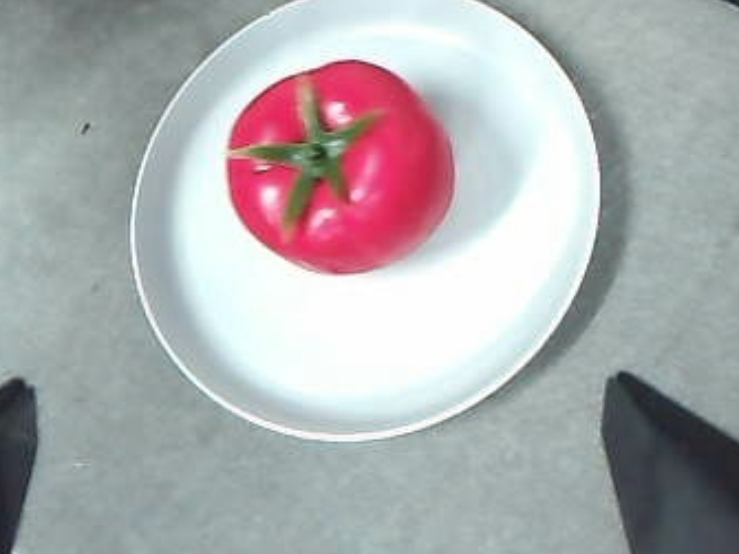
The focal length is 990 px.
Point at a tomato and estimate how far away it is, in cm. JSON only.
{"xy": [338, 166], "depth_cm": 34.6}
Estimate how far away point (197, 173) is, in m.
0.42
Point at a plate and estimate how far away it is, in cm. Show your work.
Location: (479, 305)
Edge pixels: (131, 212), (598, 212)
Size in pixels = 598 - 131 = 467 px
Real size ~ 18.5 cm
Distance = focal length * real size / size in pixels = 990 * 18.5 / 467 = 39.2 cm
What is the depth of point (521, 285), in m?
0.36
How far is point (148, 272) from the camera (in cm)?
40.1
